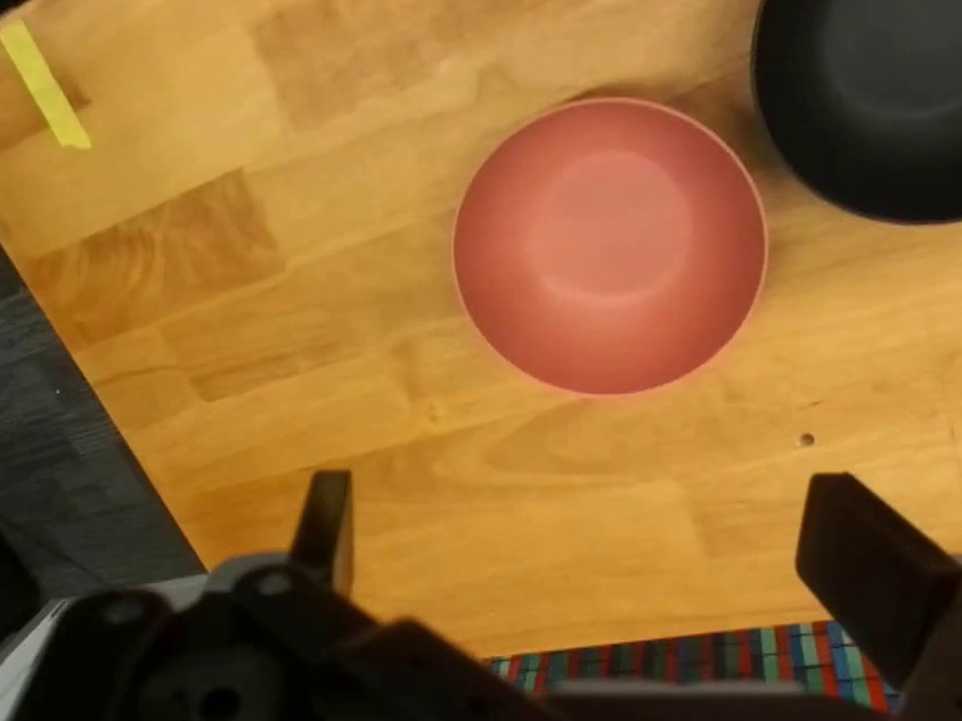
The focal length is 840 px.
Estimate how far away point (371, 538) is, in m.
0.702
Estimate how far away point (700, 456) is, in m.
0.578
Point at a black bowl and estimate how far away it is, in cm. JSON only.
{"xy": [931, 103], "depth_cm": 43.4}
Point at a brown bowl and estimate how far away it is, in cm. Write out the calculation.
Position in the image: (609, 244)
Opposite edges: (502, 355), (719, 138)
Apparent size = √((719 - 502)² + (355 - 138)²) = 307 px
Actual size ≈ 17.2 cm
Distance from the camera = focal length × actual size / apparent size = 840 × 17.2 / 307 = 47.1 cm
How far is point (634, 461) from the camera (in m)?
0.595
